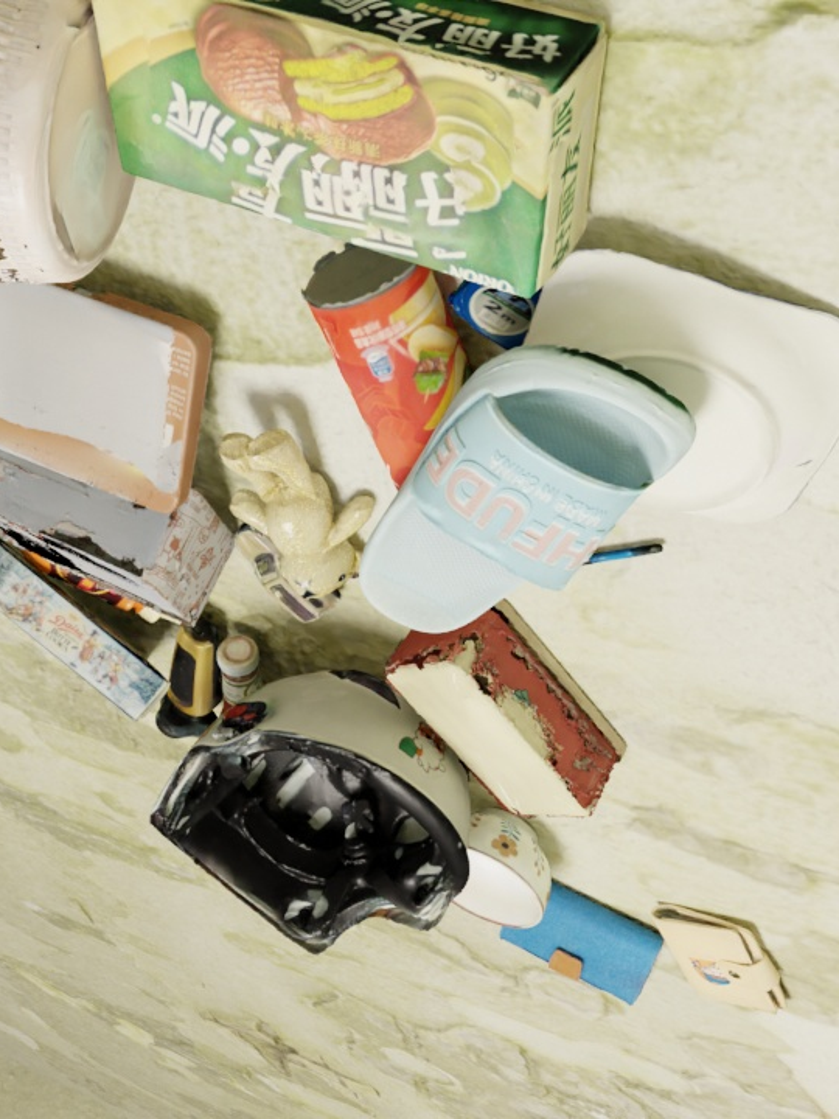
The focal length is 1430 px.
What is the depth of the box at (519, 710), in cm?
99.3
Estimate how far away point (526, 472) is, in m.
0.704
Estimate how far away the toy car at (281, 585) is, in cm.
103.8
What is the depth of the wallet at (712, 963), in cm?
114.7
